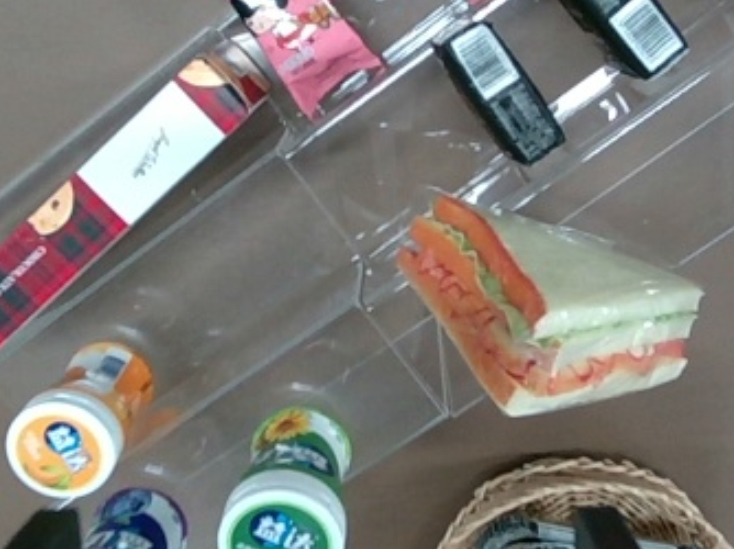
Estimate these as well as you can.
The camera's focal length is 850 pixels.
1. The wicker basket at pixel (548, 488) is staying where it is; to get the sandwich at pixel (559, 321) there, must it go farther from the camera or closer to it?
farther
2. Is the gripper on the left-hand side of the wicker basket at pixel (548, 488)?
yes
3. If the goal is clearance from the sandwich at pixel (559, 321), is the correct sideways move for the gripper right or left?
left
